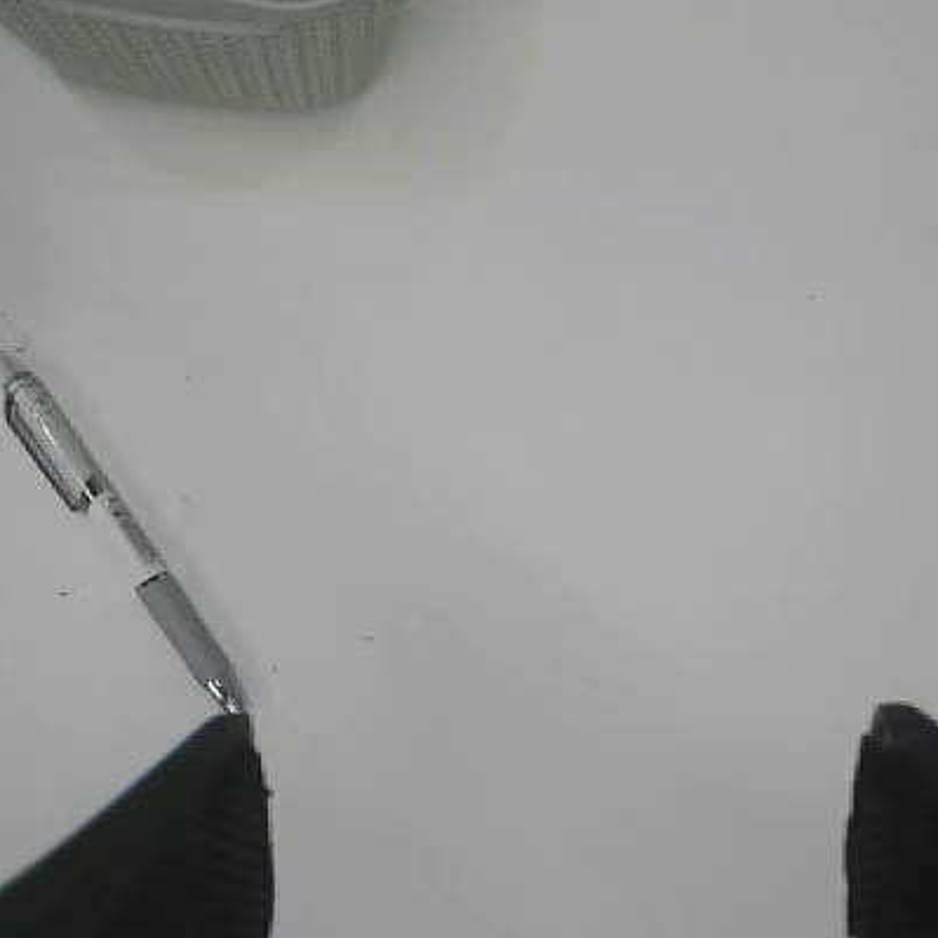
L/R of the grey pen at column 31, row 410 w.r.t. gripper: Left
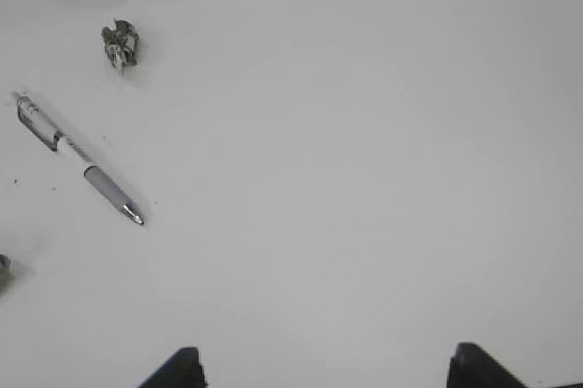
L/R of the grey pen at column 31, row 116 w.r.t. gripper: Left
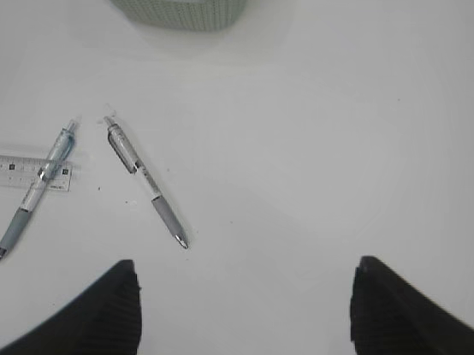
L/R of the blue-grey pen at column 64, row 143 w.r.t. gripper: Left
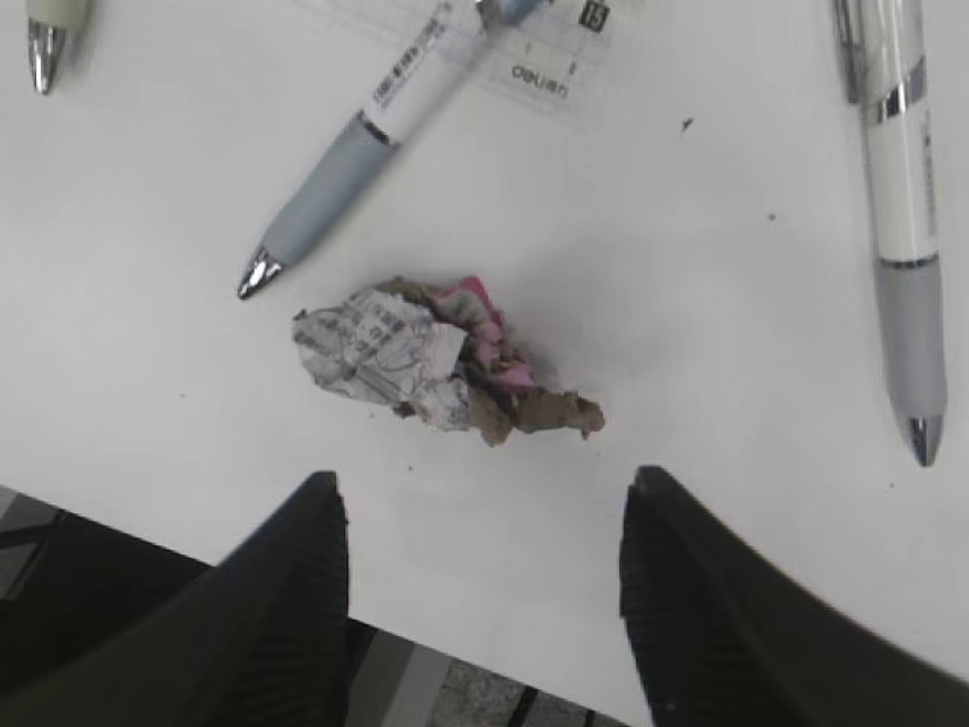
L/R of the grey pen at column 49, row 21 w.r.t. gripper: Left
